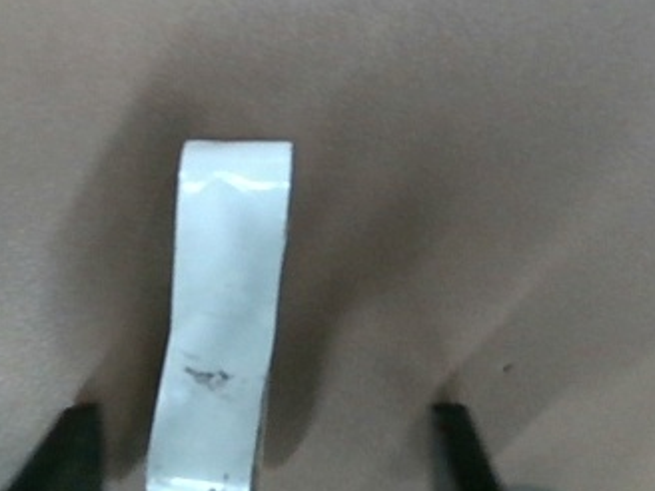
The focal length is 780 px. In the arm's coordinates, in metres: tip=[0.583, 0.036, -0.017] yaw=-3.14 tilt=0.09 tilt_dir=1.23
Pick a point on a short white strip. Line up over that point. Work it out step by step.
Short white strip: pixel (224, 314)
Going straight down, the gripper lands at: (265, 435)
Error right in the image ≈ -0.004 m
Error up in the image ≈ 0.039 m
Image right, in the arm's axes = (cos(yaw), sin(yaw)) = (cos(-3.14), sin(-3.14)) = (-1.000, -0.002)
Image up, in the arm's axes = (-sin(yaw), cos(yaw)) = (0.002, -1.000)
Move = error right × image right + error up × image up = -0.004 × (-1.000, -0.002) + 0.039 × (0.002, -1.000) = (0.004, -0.039) m
New position = tip + move = (0.583, 0.036) + (0.004, -0.039) = (0.587, -0.003) m
Distance to move = √(0.004² + (-0.039)²) = 0.039 m
Lined up before moving (within 0.02 m)? 0.039 ≥ 0.02, so no
